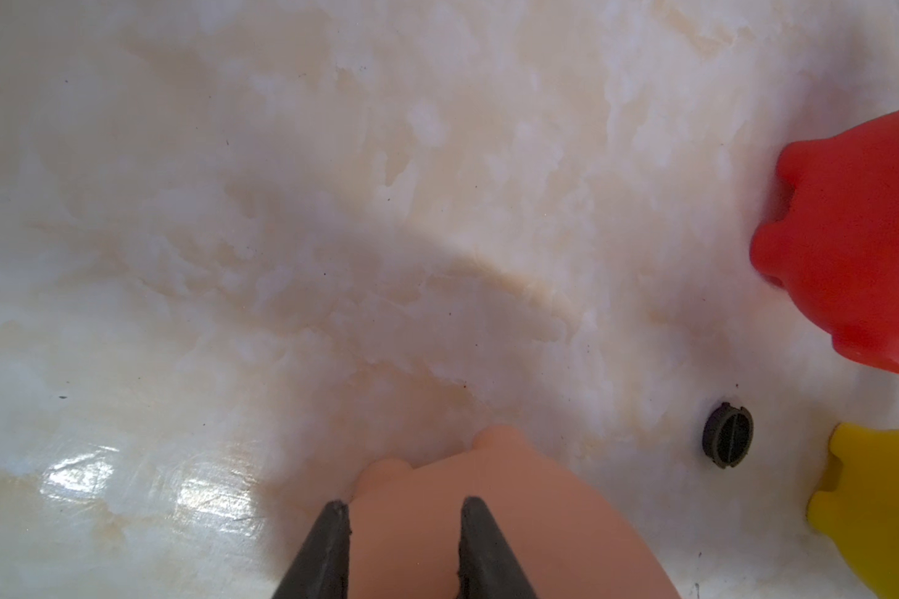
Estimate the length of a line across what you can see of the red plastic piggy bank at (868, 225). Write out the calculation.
True size ≈ 11.0 cm
Opposite edges: (868, 122), (868, 364)
Size in pixels = 364 − 122 = 242 px
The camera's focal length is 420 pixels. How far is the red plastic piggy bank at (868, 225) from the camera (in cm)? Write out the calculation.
Distance from the camera = focal length × true size ÷ size in pixels = 420 × 11.0 ÷ 242 = 19.1 cm
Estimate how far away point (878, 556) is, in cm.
25.5
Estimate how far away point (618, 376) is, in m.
0.21
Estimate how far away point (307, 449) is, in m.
0.16
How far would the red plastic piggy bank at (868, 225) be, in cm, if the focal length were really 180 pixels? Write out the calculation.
Distance from the camera = focal length × true size ÷ size in pixels = 180 × 11.0 ÷ 242 = 8.2 cm
